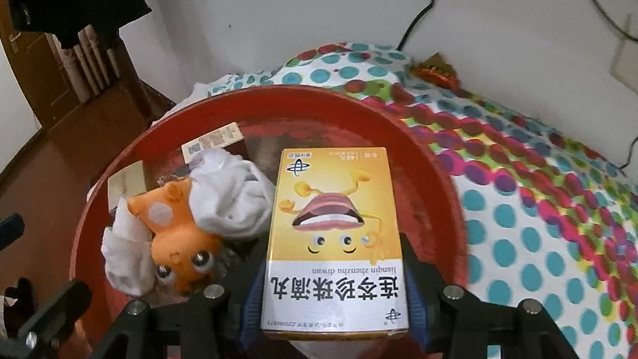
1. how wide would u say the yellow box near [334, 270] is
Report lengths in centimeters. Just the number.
5.0
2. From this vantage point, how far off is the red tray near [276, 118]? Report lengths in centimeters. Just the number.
30.5
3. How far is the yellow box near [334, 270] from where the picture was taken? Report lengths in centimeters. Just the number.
9.4
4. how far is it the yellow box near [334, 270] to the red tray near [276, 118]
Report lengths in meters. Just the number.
0.238
